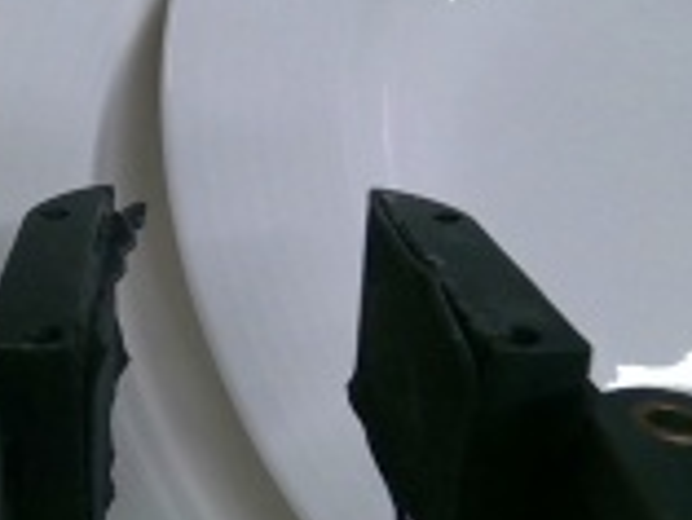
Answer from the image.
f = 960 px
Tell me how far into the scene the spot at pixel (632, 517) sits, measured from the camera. That's 68 mm.
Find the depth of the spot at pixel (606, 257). Depth: 188 mm.
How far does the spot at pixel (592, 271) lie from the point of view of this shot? Depth: 186 mm.
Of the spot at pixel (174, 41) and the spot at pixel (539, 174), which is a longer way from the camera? The spot at pixel (539, 174) lies farther out.
